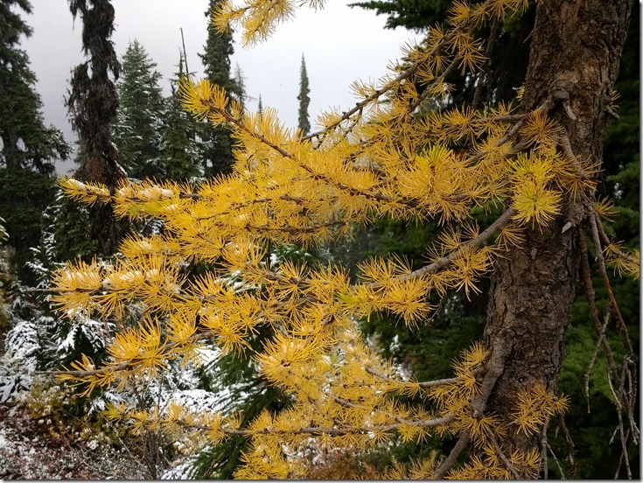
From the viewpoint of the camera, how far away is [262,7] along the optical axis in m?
1.50

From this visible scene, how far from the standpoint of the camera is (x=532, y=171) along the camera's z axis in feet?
2.62

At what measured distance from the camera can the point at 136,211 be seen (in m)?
1.26

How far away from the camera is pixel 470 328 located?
8.55 ft

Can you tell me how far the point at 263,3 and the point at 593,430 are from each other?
2680 mm

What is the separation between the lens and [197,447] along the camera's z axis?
13.6 ft

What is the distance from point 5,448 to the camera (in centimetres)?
513

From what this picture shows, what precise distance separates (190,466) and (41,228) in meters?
4.07

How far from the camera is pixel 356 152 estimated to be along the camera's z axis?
1354 mm

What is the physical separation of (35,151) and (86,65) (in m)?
1.19

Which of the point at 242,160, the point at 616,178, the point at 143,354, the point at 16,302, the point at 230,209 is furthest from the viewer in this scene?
the point at 16,302

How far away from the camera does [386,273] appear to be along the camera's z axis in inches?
38.1

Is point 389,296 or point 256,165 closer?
point 389,296

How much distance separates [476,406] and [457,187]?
0.78 metres

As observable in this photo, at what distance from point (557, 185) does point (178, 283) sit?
1.13 m

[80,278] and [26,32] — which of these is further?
[26,32]

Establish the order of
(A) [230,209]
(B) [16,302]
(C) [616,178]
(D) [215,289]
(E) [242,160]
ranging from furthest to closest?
(B) [16,302] → (C) [616,178] → (E) [242,160] → (A) [230,209] → (D) [215,289]

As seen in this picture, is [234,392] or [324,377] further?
[234,392]

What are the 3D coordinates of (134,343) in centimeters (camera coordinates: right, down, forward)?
(-41, 22, 80)

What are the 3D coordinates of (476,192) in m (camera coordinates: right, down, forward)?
(0.40, -0.13, 0.94)

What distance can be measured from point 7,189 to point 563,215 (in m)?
5.43

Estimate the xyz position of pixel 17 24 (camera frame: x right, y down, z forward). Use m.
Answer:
(-2.51, -1.80, 3.00)

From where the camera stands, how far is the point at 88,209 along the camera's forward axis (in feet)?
15.9
